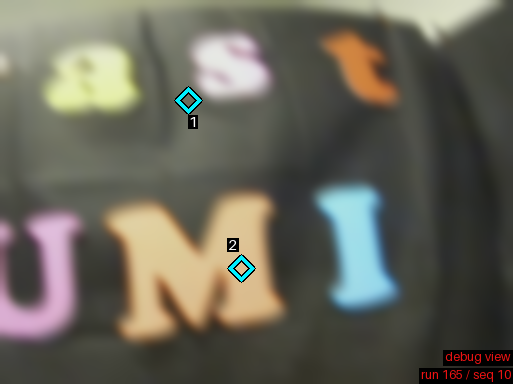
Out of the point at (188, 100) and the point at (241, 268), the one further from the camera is the point at (188, 100).
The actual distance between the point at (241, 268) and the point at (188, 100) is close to 440 millimetres.
